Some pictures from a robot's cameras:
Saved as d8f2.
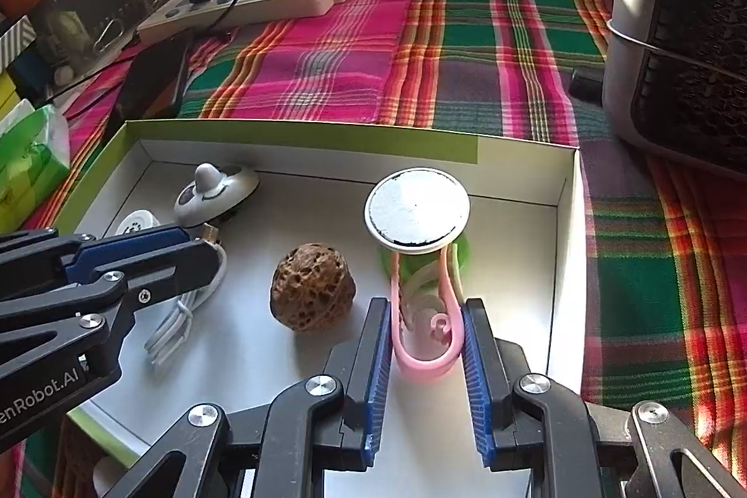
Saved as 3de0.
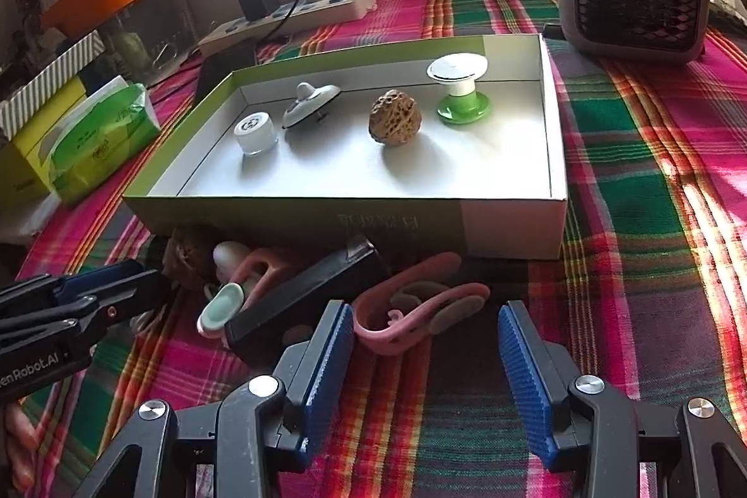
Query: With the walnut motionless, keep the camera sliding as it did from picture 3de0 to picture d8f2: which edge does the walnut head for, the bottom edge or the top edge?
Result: The bottom edge
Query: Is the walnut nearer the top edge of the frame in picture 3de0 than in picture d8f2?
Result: Yes
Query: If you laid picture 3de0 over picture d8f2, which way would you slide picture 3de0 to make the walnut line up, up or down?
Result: Down
